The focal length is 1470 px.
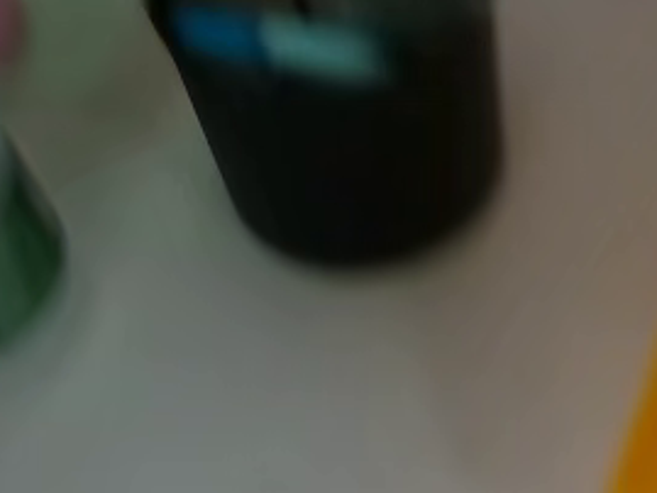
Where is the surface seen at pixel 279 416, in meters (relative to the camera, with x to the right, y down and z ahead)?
(-0.013, 0.044, 0.390)

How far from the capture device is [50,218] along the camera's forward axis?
396mm

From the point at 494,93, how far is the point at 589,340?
0.067m

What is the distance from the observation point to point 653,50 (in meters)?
0.424

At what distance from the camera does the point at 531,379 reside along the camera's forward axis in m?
0.385

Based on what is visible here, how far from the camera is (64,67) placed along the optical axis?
0.453 m

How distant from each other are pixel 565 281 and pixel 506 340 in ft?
0.073

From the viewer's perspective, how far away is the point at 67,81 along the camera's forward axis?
0.450m

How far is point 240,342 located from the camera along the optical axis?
15.81 inches

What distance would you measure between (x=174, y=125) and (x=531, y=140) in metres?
0.103

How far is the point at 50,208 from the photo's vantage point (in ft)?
1.317

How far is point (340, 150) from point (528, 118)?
0.079m

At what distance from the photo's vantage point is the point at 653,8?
1.412 feet

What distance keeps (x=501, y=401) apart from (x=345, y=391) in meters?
0.040

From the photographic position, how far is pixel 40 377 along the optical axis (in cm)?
40.6

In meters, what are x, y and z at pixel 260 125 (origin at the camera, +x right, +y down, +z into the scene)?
(-0.016, -0.029, 0.356)

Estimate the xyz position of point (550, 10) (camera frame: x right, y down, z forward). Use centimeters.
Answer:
(6.4, -6.8, 43.6)

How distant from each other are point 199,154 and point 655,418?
172 millimetres
